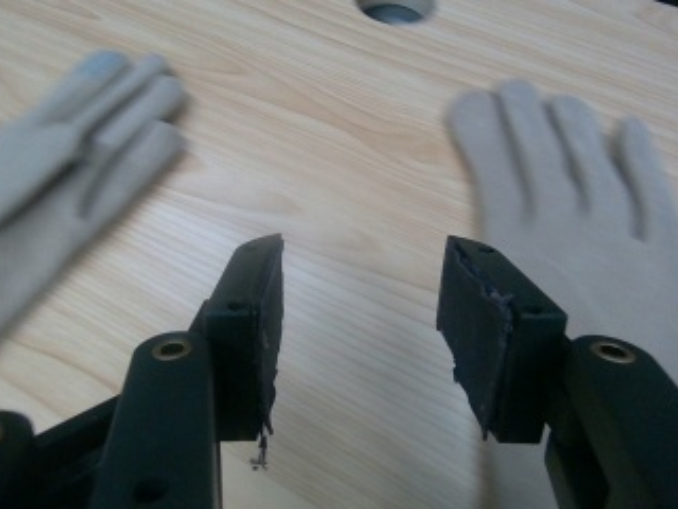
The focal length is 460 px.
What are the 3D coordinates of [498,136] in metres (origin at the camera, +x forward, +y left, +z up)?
(0.218, -0.074, 0.055)

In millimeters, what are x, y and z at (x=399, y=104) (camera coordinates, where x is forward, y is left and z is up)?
(234, -30, 75)

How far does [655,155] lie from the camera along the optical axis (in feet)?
0.683

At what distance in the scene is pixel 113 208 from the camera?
18.9 centimetres

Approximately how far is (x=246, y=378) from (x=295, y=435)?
0.294 ft

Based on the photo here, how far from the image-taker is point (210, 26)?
0.256 meters

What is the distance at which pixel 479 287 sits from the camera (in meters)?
0.082

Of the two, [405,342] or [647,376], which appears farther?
[405,342]

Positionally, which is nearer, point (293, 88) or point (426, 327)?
point (426, 327)

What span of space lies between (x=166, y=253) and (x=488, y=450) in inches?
5.39

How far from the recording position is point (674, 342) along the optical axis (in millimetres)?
165

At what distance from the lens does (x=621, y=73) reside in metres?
0.261

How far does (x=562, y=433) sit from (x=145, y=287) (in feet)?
0.490

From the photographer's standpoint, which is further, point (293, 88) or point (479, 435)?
point (293, 88)

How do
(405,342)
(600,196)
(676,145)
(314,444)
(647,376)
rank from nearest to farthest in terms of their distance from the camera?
(647,376)
(314,444)
(405,342)
(600,196)
(676,145)

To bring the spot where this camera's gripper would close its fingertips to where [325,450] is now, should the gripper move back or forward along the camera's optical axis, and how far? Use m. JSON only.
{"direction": "forward", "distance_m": 0.036}

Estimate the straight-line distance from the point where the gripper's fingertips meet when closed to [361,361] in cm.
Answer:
6.1

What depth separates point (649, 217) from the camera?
0.613 feet

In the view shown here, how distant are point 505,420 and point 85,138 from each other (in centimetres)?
19.6

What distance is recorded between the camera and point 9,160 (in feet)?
0.609

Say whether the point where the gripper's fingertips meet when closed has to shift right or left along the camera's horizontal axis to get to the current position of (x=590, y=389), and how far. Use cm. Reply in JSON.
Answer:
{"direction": "right", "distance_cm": 3.0}

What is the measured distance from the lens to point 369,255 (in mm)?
187

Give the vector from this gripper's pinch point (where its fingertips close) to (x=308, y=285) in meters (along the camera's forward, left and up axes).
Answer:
(0.066, 0.015, -0.005)

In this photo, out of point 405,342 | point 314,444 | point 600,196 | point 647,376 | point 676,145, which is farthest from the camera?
point 676,145

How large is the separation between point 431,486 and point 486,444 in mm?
23

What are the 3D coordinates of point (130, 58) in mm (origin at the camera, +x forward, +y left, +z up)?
(235, 109, 103)

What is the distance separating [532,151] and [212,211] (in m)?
0.140
